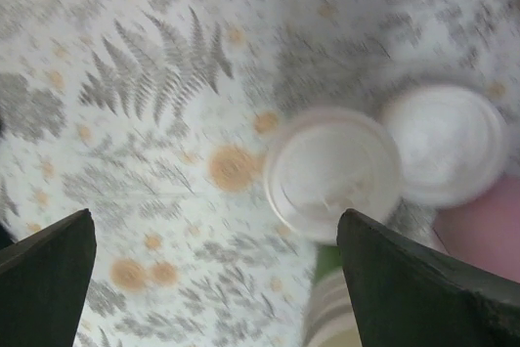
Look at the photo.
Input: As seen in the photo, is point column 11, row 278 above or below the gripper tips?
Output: below
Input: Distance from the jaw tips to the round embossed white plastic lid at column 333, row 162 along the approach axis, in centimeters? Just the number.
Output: 9.1
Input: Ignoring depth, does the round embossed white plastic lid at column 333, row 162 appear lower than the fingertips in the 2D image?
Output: no
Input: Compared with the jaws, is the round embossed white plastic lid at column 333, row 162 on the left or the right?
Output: right
